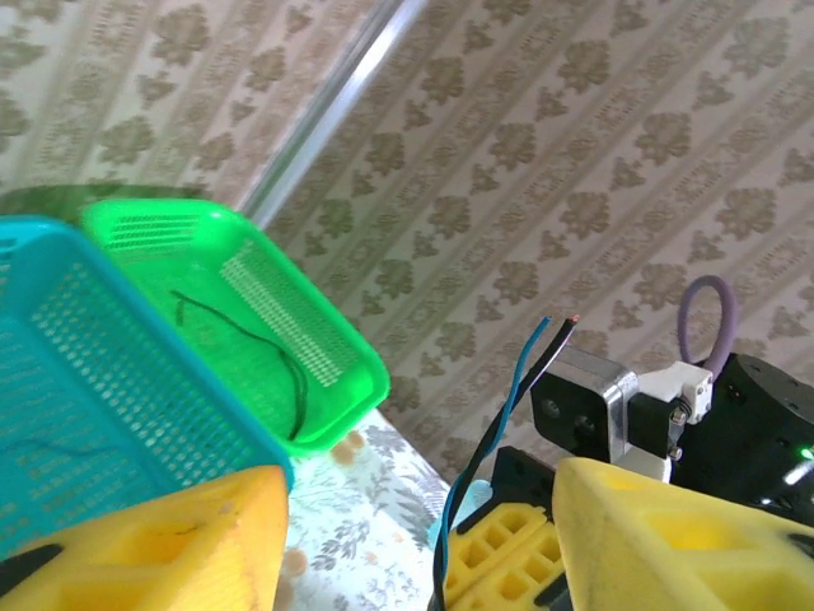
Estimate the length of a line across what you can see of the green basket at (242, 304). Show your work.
True size ~ 37.0 cm
Edges: (147, 200), (353, 425)
Apparent size = sqrt((353 - 147)**2 + (425 - 200)**2) = 305 px
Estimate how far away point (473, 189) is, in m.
0.73
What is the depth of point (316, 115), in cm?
75.9
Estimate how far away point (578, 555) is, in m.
0.08
